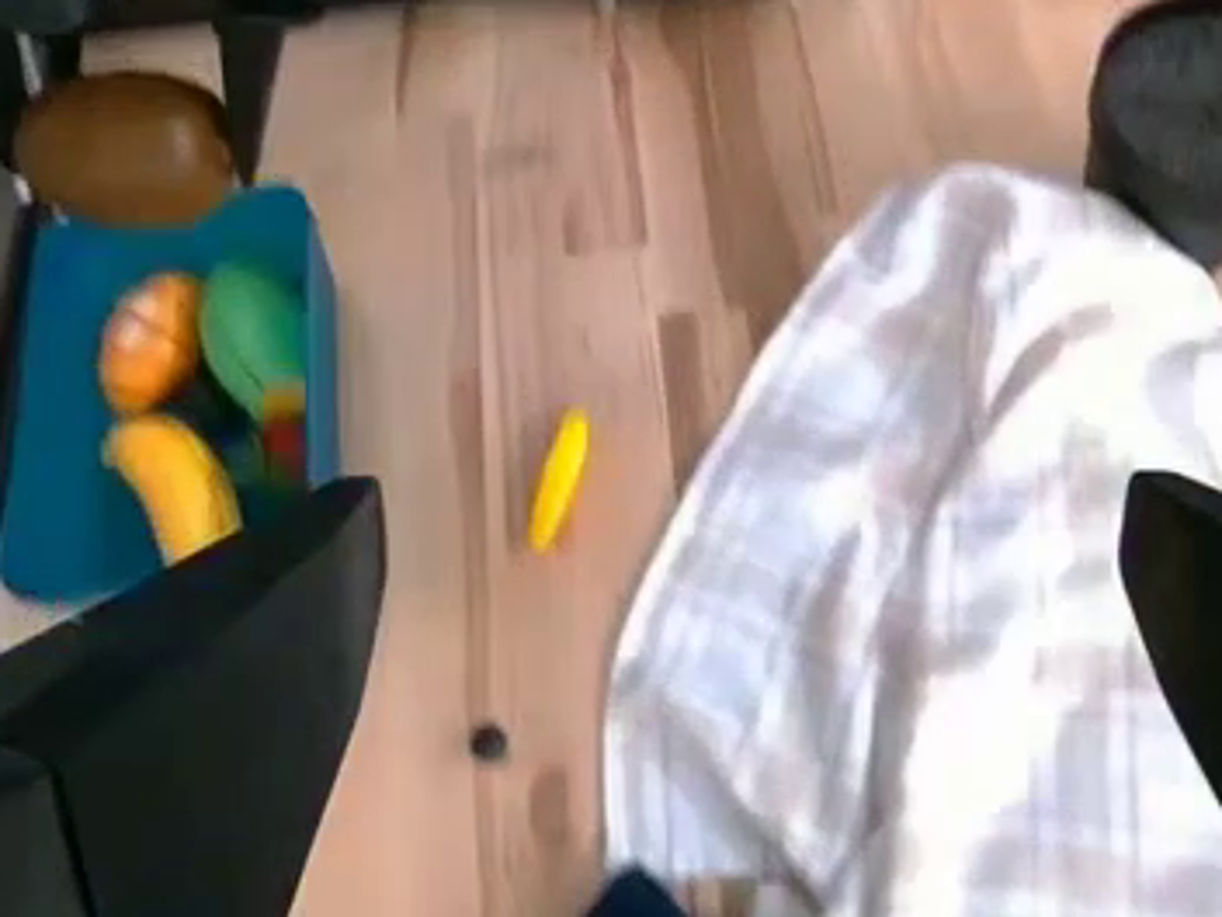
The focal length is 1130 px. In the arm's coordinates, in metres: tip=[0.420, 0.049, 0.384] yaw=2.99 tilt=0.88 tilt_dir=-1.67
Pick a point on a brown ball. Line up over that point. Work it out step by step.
Brown ball: pixel (119, 137)
Where the gripper would land: (741, 859)
Gap right in the picture ≈ -0.187 m
Gap up in the picture ≈ 0.182 m
Picture right, in the arm's axes = (cos(yaw), sin(yaw)) = (cos(2.99), sin(2.99)) = (-0.989, 0.151)
Picture up, in the arm's axes = (-sin(yaw), cos(yaw)) = (-0.151, -0.989)
Move = gap right * picture right + gap up * picture up = -0.187 * (-0.989, 0.151) + 0.182 * (-0.151, -0.989) = (0.157, -0.208) m
Target = tip + move = (0.420, 0.049) + (0.157, -0.208) = (0.577, -0.159) m
Distance to move = sqrt(0.157^2 + (-0.208)^2) = 0.261 m
Lined up already (within 0.02 m)? 0.261 >= 0.02, so no
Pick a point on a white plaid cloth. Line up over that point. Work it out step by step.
White plaid cloth: pixel (897, 745)
Where the gripper would land: (741, 859)
Gap right in the picture ≈ 0.064 m
Gap up in the picture ≈ 0.041 m
Picture right, in the arm's axes = (cos(yaw), sin(yaw)) = (cos(2.99), sin(2.99)) = (-0.989, 0.151)
Picture up, in the arm's axes = (-sin(yaw), cos(yaw)) = (-0.151, -0.989)
Move = gap right * picture right + gap up * picture up = 0.064 * (-0.989, 0.151) + 0.041 * (-0.151, -0.989) = (-0.069, -0.031) m
Target = tip + move = (0.420, 0.049) + (-0.069, -0.031) = (0.351, 0.018) m
Distance to move = sqrt((-0.069)^2 + (-0.031)^2) = 0.076 m
Lined up already (within 0.02 m)? 0.076 >= 0.02, so no
